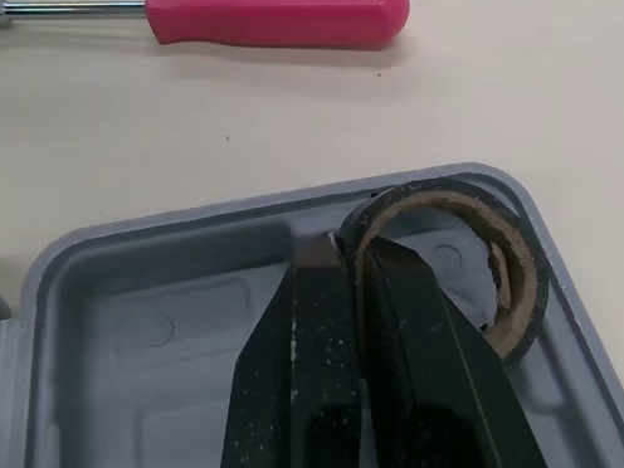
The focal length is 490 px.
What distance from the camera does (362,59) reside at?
0.542 ft

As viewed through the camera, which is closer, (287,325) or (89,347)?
(287,325)

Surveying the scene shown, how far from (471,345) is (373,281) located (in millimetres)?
18

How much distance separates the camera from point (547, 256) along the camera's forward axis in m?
0.111

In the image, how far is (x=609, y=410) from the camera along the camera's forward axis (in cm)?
9.9

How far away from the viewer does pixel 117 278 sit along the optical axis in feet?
0.395

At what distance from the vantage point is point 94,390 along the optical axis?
0.367 ft

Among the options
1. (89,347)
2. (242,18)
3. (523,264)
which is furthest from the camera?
(242,18)

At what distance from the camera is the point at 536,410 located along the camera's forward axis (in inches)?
4.13

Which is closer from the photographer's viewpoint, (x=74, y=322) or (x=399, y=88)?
(x=74, y=322)

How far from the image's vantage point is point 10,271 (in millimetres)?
131

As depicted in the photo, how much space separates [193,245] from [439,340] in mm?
71

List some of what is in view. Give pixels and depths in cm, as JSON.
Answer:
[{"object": "tape roll", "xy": [437, 196], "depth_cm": 9.5}, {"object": "screwdriver", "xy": [279, 6], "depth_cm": 15.3}]

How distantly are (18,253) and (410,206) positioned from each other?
4.18 inches

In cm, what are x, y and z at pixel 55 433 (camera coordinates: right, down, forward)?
(-5.2, 4.0, 10.1)

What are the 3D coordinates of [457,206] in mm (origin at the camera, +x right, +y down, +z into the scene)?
(29, -5, 96)

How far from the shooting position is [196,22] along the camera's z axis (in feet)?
0.522

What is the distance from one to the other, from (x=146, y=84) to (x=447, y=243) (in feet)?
0.362
